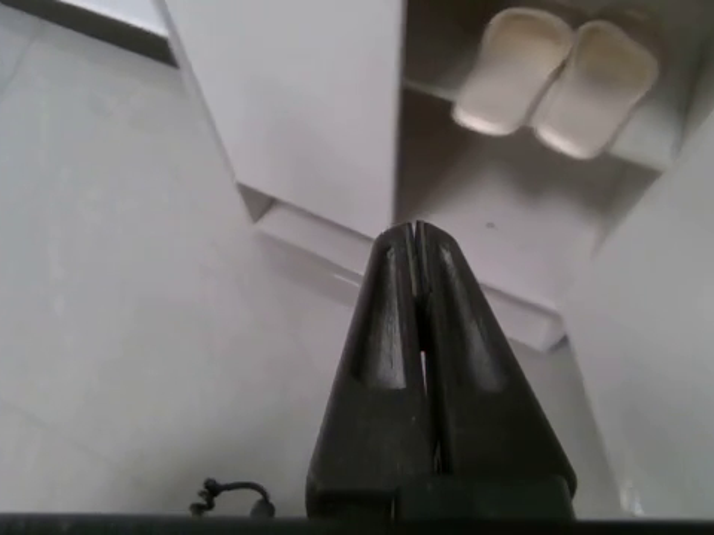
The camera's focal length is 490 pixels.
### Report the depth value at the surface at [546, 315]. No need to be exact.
Around 28 inches.

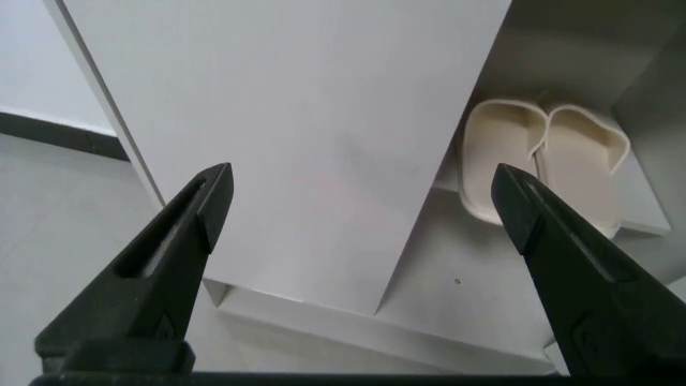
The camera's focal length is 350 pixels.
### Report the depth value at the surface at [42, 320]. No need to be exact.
Around 23 inches.

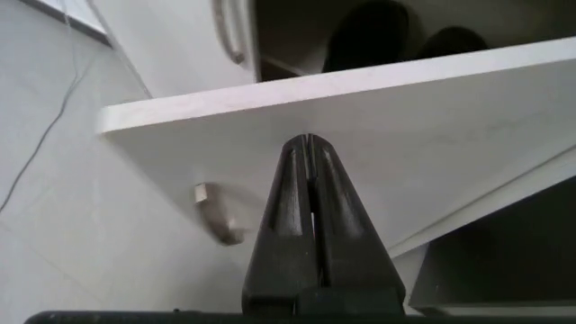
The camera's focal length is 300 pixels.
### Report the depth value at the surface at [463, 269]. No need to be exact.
Around 27 inches.

